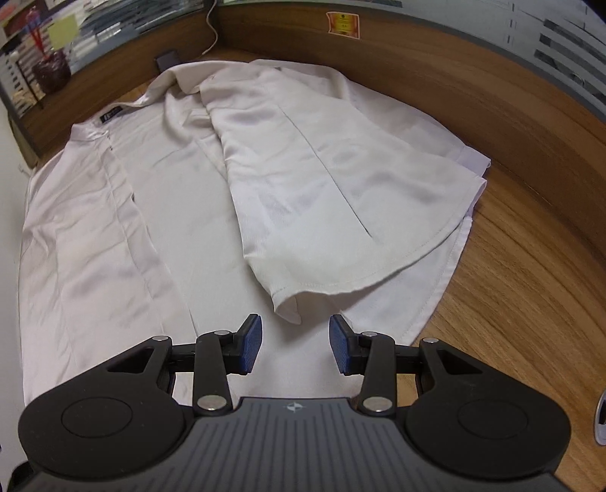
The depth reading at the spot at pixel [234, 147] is 28.2 centimetres.
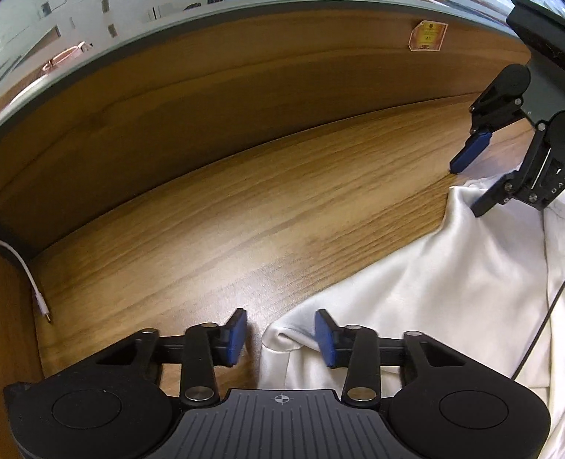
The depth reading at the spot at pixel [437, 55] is 22.3 centimetres.
